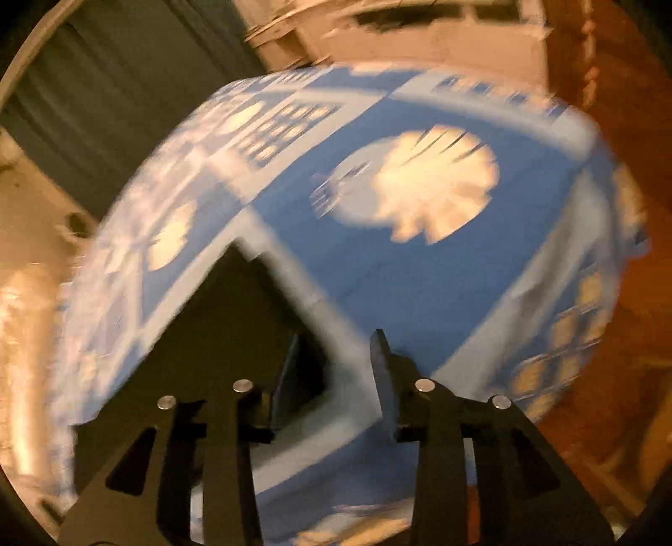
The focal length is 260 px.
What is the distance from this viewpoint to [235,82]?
1.017 meters

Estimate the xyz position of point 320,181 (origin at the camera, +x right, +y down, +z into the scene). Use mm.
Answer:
(-14, -85, 234)

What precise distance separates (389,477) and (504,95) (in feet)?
1.174

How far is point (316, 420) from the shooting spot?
13.5 centimetres

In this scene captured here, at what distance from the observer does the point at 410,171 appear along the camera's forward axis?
19.4 cm

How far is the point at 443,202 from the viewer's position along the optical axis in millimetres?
167

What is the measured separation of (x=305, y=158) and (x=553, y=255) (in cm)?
25.4

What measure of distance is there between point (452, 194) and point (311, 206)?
0.118m

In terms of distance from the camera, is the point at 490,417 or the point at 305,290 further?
the point at 305,290

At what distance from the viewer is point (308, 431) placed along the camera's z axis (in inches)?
5.25

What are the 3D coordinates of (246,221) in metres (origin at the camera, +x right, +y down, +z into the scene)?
(-0.094, -0.052, 0.257)

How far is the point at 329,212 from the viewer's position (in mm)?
208

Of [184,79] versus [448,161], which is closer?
[448,161]

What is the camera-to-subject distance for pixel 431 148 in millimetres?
197

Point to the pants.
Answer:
(227, 328)

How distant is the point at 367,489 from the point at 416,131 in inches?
11.23

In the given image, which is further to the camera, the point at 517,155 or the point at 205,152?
the point at 205,152

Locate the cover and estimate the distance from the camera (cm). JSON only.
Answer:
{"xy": [420, 286], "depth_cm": 14.7}

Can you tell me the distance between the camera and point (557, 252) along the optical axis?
0.380 ft
